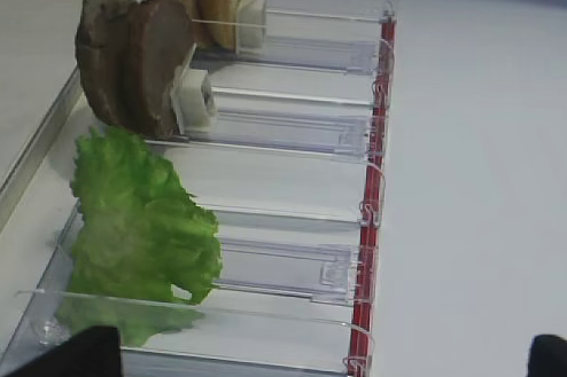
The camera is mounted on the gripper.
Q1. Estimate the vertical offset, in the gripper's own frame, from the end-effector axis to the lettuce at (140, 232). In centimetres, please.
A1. down: 2.9

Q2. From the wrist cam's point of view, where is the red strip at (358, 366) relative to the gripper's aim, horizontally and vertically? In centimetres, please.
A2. right: 1.6, down: 10.5

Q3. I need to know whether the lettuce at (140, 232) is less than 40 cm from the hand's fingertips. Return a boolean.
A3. True

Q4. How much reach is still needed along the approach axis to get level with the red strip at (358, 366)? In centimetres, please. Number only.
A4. 15.3

